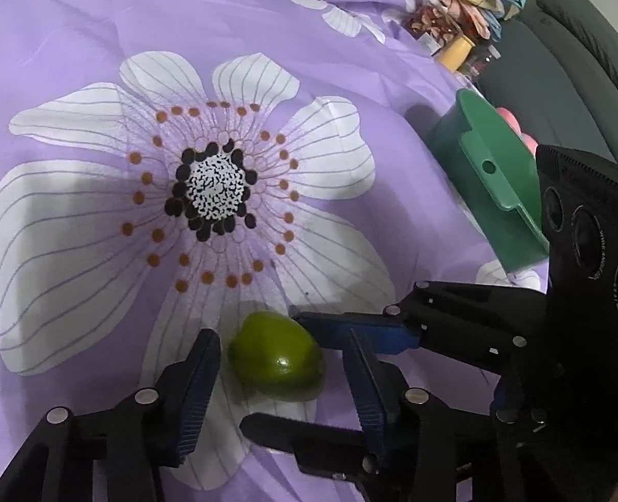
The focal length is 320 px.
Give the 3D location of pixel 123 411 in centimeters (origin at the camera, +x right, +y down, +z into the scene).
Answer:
(-4.8, 4.3, 6.5)

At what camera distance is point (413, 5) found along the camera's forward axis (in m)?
0.49

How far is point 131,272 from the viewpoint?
11.2cm

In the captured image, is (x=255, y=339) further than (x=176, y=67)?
No

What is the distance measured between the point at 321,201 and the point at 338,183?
0.02 meters

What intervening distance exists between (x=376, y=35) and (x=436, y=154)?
0.29 m

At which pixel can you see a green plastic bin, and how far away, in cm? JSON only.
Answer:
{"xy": [491, 189], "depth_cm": 19.9}

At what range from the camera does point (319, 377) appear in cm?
12.1

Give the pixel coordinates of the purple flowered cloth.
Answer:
(29, 56)

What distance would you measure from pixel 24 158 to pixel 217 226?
0.315ft

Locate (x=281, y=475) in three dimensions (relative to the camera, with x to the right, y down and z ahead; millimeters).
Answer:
(-10, 97, 112)

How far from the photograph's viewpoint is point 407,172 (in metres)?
0.22

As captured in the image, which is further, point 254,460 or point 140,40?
point 140,40

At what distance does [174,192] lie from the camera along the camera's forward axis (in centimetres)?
13.1

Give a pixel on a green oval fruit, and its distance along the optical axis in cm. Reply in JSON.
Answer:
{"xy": [276, 356], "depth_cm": 11.1}

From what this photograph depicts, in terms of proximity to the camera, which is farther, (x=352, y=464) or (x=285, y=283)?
(x=285, y=283)

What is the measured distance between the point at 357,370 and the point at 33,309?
110 millimetres

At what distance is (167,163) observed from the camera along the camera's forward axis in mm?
129

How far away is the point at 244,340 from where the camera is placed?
0.11 meters

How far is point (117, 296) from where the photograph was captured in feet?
0.34
